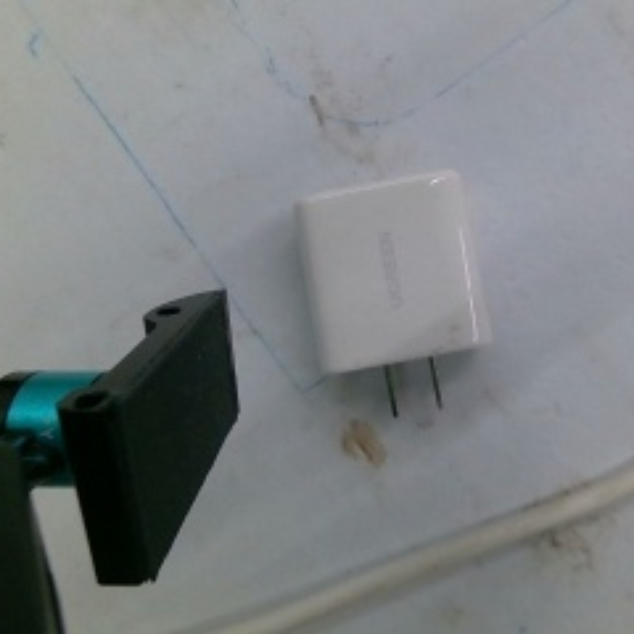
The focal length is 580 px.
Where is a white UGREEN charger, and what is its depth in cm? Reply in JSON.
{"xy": [389, 257], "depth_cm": 15.1}
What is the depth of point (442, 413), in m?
0.177
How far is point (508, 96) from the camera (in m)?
0.181
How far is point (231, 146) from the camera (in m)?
0.183
